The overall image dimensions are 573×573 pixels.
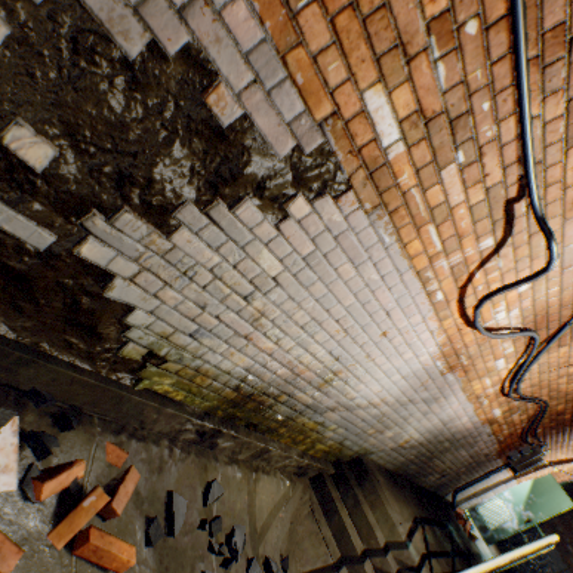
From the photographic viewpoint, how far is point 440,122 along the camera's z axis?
2066mm

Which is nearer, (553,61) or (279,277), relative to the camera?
(553,61)

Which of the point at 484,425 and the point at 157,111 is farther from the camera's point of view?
the point at 484,425

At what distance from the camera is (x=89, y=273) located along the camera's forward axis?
6.37 ft

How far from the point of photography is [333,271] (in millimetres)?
2589

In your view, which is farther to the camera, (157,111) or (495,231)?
(495,231)

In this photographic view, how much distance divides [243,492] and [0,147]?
10.2ft

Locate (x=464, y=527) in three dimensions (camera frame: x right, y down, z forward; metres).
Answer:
(3.43, 4.74, 9.29)

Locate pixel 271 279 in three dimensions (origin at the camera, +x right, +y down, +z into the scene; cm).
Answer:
(-8, -3, 244)

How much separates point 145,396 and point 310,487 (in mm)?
2767

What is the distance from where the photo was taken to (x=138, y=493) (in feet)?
8.80

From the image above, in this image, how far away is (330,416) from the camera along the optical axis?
4135 mm

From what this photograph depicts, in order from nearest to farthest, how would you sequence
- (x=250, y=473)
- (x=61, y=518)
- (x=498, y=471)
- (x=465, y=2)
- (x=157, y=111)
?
1. (x=157, y=111)
2. (x=465, y=2)
3. (x=61, y=518)
4. (x=250, y=473)
5. (x=498, y=471)

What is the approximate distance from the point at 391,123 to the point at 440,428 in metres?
4.55

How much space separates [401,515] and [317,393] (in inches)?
103

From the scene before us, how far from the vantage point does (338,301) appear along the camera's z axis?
9.25ft

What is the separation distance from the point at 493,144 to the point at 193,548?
293cm

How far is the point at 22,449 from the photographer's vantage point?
2.08 meters

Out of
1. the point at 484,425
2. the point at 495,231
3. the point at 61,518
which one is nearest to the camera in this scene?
the point at 61,518

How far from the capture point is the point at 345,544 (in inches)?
175

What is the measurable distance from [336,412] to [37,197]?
315 centimetres

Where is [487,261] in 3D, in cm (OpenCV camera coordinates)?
(123, -14, 306)

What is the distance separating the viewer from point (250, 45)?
1542mm
